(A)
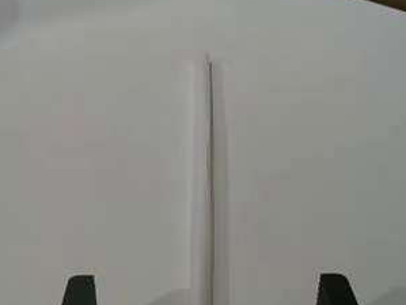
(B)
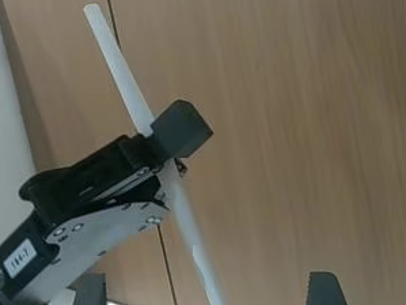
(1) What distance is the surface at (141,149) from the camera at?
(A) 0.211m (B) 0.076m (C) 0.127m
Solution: A
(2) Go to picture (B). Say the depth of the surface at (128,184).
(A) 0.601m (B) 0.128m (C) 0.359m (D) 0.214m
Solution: D
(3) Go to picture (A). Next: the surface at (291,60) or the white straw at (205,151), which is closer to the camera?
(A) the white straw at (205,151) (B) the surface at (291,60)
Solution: A
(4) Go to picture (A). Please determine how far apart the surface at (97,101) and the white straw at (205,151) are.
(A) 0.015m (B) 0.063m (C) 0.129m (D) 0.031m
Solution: B
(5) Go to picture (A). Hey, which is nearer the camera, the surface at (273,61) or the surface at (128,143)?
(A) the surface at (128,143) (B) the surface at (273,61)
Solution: A
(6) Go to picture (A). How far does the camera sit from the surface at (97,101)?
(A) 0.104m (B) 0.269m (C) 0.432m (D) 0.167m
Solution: B
